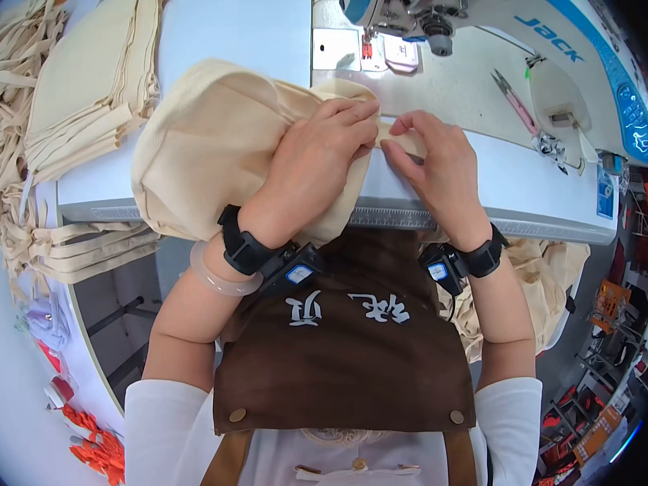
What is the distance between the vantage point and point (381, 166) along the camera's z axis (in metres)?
0.258

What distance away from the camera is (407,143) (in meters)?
0.240

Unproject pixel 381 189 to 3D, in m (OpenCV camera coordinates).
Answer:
(0.063, -0.057, 0.262)

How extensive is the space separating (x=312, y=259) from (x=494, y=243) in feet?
0.620

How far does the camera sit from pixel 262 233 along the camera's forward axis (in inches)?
7.78

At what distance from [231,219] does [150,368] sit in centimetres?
19.1

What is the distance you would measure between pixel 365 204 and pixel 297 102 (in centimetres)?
13.1

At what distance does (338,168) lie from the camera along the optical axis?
0.191 m

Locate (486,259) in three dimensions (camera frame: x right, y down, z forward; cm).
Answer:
(16.8, 1.7, 21.6)

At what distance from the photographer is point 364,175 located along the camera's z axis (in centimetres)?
25.8

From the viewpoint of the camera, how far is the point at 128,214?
0.933 feet

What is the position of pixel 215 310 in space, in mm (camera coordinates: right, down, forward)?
(-107, 69, 228)

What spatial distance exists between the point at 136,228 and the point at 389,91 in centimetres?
59.6

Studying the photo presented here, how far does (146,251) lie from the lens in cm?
55.0

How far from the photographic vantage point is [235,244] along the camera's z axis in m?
0.200

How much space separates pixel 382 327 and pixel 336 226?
0.389ft

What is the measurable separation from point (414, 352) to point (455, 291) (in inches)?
4.20

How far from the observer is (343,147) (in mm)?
187
